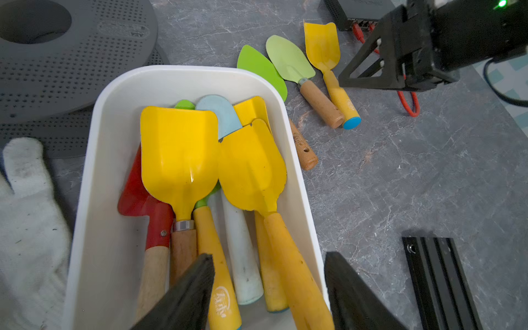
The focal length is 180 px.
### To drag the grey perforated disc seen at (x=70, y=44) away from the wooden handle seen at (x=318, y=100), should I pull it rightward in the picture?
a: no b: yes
a: no

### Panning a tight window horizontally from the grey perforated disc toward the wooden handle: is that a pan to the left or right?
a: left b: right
b: right

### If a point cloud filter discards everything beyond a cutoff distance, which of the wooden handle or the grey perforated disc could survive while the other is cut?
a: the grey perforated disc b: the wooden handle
a: the grey perforated disc

